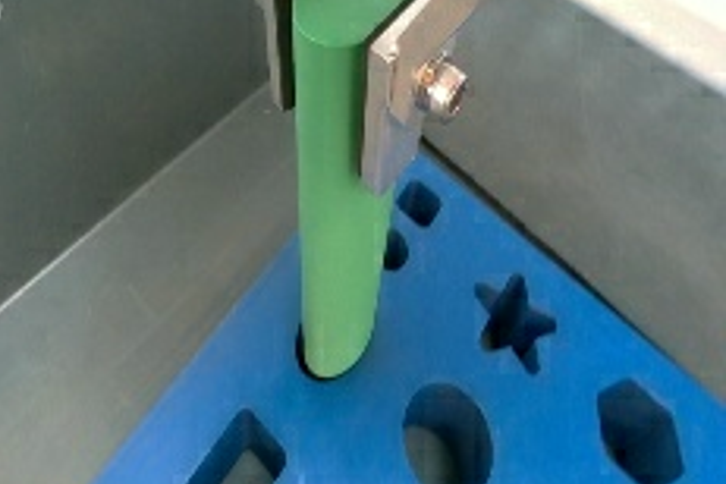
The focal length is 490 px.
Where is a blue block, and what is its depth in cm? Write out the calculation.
Location: (589, 482)
Endpoints: (168, 391), (702, 391)
Size in pixels = 702 − 168 = 534 px
True size ≈ 27.1 cm
Depth = focal length × true size / size in pixels = 490 × 27.1 / 534 = 24.9 cm
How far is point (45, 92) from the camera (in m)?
0.275
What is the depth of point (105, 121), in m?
0.307
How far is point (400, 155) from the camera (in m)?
0.138
